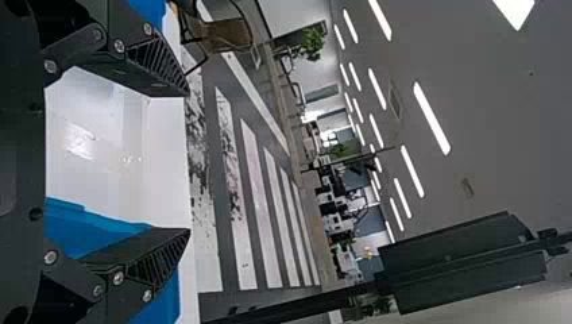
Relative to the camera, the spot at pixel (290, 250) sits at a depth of 15 ft.
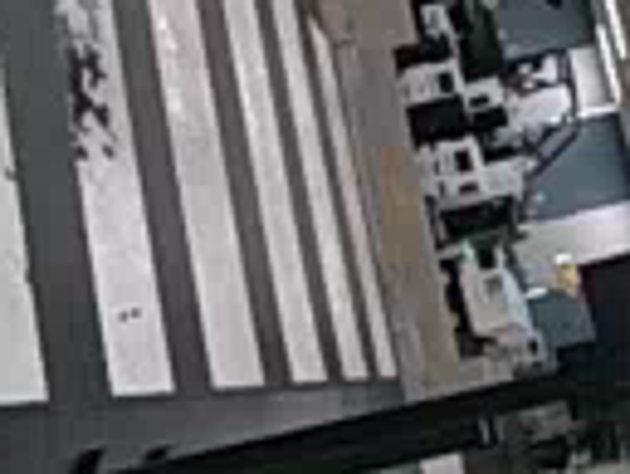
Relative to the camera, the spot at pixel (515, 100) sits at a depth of 34 ft.
